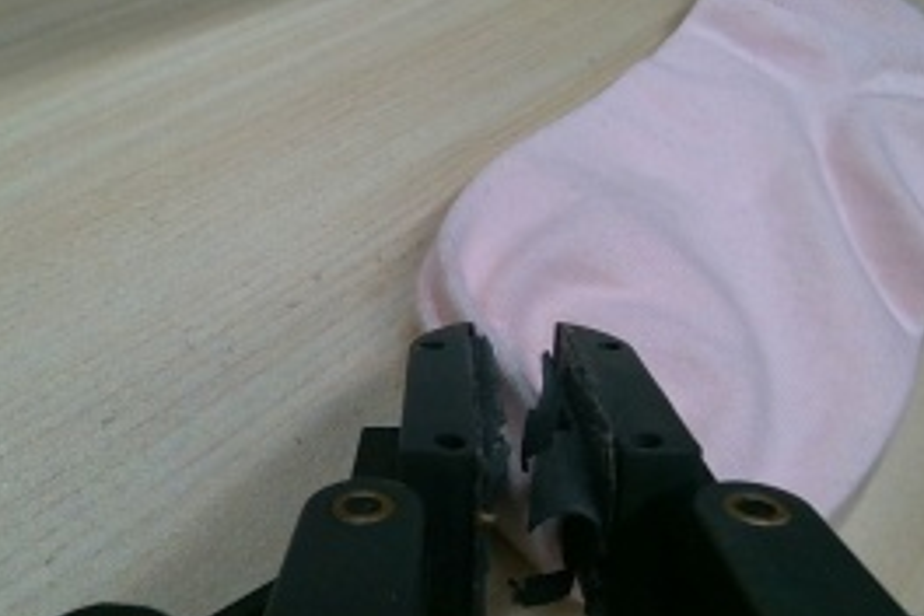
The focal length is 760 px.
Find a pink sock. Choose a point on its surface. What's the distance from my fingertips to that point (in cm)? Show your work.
Where the fingertips would meet: pixel (517, 397), depth ≈ 11.2 cm
Pink sock: pixel (743, 215), depth ≈ 13.7 cm
Ahead = object depth - fingertip depth = 13.7 - 11.2 = 2.5 cm
Right of the fingertips ≈ 4.3 cm
Down from the fingertips ≈ -3.1 cm
Distance = √(ahead² + right² + down²) = √(2.5² + 4.3² + (-3.1)²) = 5.9 cm
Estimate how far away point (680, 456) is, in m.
0.070
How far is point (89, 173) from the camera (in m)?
0.120
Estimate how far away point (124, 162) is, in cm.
12.3
